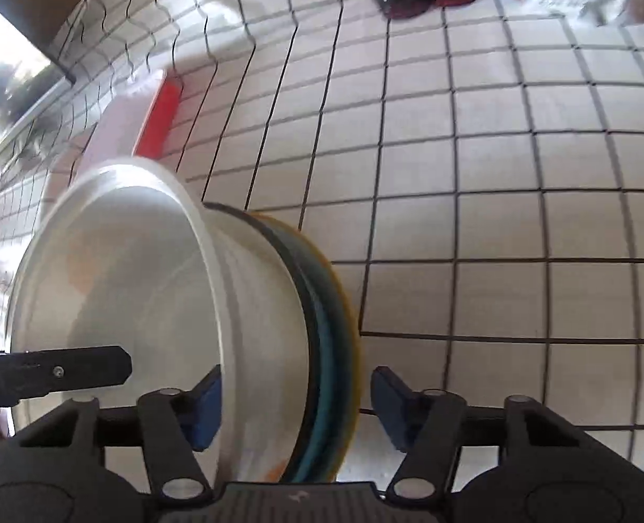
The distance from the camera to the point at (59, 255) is 13.4 centimetres.
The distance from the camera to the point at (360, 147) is 24.6 centimetres.
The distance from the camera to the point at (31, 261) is 12.8 centimetres.
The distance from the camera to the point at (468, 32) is 24.4 centimetres.
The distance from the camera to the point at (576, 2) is 18.3 centimetres.
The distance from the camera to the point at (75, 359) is 12.6 centimetres.
